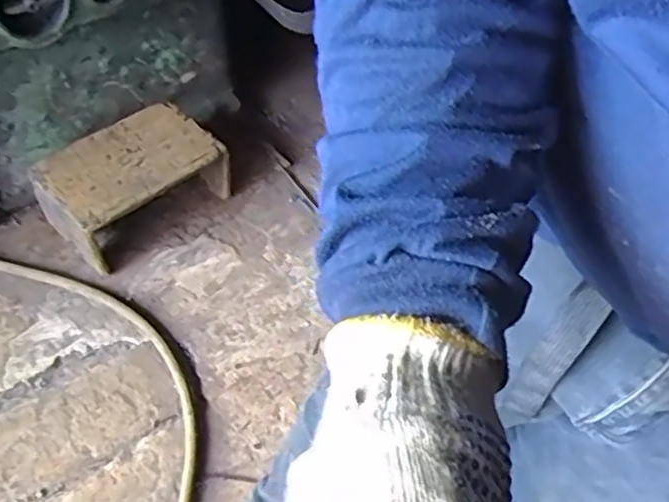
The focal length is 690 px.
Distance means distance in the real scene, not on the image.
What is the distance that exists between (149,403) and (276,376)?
0.680ft

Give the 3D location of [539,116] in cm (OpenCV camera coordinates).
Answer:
(8.1, -5.3, 27.5)

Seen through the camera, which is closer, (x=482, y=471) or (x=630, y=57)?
(x=482, y=471)

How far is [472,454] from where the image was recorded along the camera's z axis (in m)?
0.196

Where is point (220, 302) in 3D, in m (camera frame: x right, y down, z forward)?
(-0.200, 0.090, 1.207)

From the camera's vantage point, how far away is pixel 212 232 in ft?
4.250

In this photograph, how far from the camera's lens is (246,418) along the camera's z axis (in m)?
1.088

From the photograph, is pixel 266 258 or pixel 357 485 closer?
pixel 357 485

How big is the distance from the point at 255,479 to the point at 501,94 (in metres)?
0.891

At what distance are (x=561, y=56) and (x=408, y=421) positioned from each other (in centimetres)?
18.3

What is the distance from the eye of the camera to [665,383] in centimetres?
37.7

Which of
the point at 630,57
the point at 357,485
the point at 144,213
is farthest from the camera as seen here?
the point at 144,213

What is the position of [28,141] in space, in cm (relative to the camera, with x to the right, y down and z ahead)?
(-55.4, -19.8, 123.4)

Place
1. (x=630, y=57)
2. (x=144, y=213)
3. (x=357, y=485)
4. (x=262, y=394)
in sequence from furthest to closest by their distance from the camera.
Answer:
(x=144, y=213) → (x=262, y=394) → (x=630, y=57) → (x=357, y=485)

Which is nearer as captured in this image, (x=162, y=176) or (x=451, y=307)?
(x=451, y=307)

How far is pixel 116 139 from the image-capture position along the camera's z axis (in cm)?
122.0

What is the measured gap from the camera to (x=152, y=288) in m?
1.211

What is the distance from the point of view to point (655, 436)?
1.358 feet

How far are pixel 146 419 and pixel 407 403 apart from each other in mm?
951

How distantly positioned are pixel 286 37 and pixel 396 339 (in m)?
1.253

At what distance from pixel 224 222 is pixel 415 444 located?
3.774ft

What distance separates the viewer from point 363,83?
26.6 cm

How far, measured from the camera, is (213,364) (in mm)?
1129
